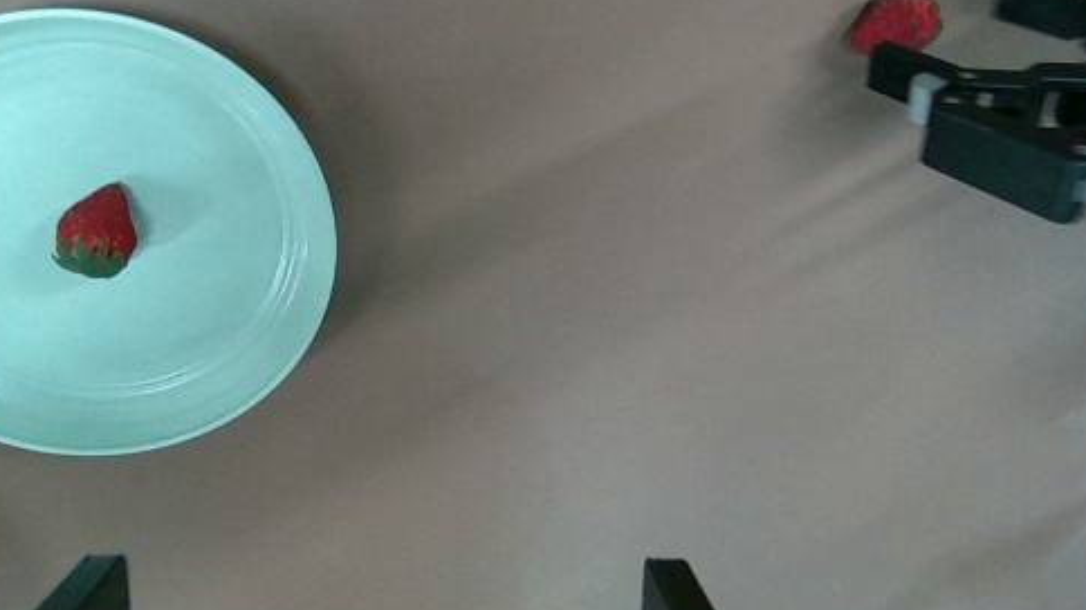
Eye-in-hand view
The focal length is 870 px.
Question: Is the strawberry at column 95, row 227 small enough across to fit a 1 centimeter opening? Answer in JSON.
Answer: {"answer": false}

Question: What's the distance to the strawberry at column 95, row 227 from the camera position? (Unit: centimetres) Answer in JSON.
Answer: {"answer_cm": 34.6}

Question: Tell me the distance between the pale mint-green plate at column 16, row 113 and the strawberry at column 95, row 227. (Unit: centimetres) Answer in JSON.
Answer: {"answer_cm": 5.5}

